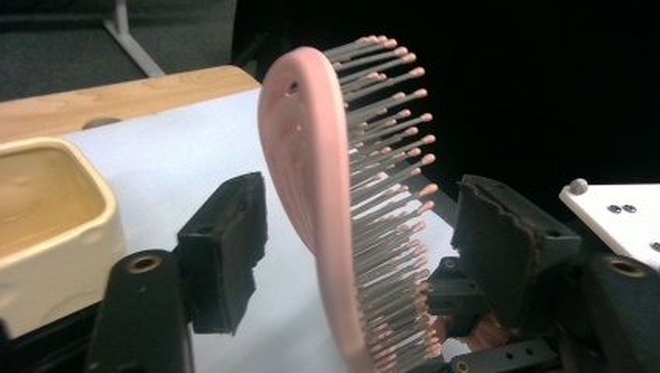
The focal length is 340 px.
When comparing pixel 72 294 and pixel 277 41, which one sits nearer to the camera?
pixel 72 294

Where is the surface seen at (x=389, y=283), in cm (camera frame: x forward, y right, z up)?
(9.6, 1.7, -2.8)

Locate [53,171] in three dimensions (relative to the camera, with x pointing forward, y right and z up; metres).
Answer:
(0.222, -0.183, 0.010)

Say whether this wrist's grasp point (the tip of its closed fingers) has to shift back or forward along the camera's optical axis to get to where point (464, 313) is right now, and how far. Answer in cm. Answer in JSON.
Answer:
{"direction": "forward", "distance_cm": 6.9}

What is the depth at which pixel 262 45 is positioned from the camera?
1.457 meters

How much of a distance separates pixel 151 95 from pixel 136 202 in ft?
0.682

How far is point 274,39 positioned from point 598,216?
4.890 feet

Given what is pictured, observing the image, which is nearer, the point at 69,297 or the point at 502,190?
the point at 502,190

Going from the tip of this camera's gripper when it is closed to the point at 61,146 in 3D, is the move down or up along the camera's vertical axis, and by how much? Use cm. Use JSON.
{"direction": "up", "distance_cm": 3.3}

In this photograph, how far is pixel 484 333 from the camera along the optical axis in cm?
20.2

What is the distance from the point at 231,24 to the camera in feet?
6.685

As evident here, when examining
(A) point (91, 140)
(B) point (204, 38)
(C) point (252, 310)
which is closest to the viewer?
(C) point (252, 310)

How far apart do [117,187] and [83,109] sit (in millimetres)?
155

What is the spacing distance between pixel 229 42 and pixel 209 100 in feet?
5.302

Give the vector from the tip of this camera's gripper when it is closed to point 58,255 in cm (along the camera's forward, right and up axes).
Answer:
(6.0, -15.1, -2.8)

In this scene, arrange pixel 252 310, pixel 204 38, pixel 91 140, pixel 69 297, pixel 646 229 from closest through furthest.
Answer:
pixel 646 229, pixel 69 297, pixel 252 310, pixel 91 140, pixel 204 38

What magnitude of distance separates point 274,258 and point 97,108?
302 mm

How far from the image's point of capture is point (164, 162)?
36.6cm

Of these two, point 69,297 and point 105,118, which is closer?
point 69,297

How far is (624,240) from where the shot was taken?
5.11 inches

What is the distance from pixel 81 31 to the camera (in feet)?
4.971

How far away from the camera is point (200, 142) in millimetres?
404

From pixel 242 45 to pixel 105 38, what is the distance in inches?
25.78

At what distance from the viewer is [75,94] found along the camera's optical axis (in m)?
0.421

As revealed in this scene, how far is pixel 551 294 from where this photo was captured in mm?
75

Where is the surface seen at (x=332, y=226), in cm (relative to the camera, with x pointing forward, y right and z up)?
(7.1, 0.0, -0.8)

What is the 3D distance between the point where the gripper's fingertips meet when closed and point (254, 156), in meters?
0.324
